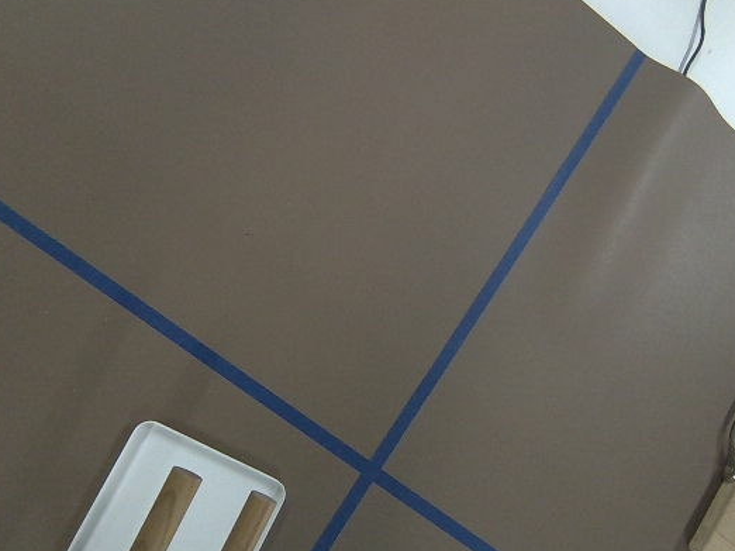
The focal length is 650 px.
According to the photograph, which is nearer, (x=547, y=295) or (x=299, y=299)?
(x=299, y=299)

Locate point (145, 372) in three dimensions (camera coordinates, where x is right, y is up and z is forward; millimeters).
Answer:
(-139, -61, 410)

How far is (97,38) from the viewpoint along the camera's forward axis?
1.404 ft

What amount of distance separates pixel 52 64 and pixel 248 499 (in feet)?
0.999

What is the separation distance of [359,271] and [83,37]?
235 millimetres

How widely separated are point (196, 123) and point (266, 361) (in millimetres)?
164

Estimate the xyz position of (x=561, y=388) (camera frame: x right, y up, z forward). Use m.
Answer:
(0.139, -0.081, 0.469)

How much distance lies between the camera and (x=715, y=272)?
0.507 m

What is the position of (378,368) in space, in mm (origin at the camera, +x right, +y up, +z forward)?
(7, -63, 442)

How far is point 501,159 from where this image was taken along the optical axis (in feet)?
1.573

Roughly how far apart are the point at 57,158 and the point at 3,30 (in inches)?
3.50

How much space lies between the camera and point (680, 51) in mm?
639

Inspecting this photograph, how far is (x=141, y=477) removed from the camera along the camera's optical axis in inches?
15.82

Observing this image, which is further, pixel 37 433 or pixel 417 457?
pixel 417 457

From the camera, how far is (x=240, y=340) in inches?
16.73

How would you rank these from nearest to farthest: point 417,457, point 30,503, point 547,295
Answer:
point 30,503
point 417,457
point 547,295

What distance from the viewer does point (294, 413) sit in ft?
1.400

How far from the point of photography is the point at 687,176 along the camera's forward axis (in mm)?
511

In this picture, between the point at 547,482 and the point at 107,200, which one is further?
the point at 547,482

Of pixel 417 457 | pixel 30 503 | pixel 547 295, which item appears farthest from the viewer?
pixel 547 295

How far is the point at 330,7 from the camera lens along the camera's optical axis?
18.31 inches

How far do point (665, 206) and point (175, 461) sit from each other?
0.399 meters

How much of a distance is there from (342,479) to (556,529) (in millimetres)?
157
